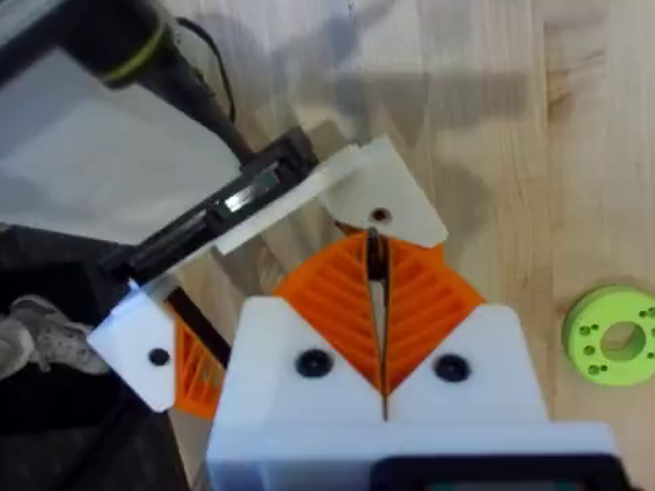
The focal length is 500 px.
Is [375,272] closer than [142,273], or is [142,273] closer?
[375,272]

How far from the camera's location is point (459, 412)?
0.121 meters

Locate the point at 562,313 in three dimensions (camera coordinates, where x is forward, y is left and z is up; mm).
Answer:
(413, -202, -58)

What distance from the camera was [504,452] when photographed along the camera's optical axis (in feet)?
0.346

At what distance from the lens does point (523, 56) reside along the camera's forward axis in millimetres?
358

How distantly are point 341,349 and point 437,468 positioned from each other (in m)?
0.054

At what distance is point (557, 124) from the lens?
0.369 m

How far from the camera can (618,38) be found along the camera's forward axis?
34.7cm

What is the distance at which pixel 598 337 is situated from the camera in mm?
395

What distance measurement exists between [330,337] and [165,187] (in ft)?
0.286

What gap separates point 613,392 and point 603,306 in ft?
0.326

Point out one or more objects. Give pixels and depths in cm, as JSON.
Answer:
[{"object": "white angular plastic holder block", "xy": [377, 191], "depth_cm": 22.0}]

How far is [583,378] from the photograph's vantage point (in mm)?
430

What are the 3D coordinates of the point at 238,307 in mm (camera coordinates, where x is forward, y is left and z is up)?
(443, 76, -54)

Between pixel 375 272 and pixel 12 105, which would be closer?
pixel 12 105

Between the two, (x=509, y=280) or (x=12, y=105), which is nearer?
(x=12, y=105)

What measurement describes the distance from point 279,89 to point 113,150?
9.51 inches

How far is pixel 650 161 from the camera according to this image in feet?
1.211
